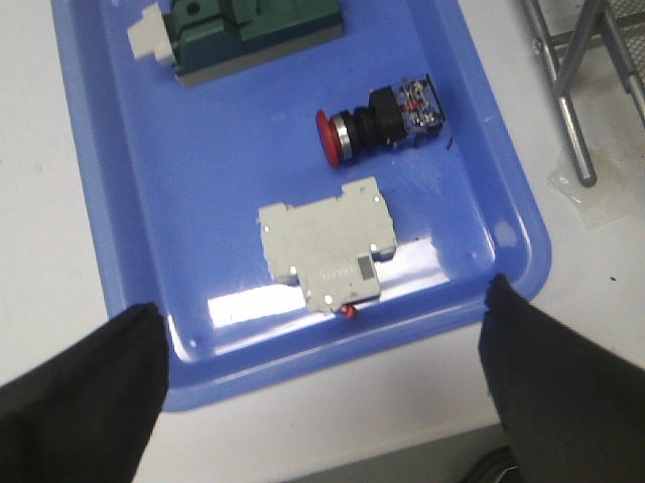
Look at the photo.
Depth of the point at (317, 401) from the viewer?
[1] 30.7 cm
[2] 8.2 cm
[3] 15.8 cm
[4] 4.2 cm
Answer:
[1] 30.7 cm
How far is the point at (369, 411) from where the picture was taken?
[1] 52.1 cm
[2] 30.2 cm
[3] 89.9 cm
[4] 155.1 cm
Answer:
[2] 30.2 cm
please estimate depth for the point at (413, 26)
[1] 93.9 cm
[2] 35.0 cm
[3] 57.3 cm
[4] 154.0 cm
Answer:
[2] 35.0 cm
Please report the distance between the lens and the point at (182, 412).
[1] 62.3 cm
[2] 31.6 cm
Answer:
[2] 31.6 cm
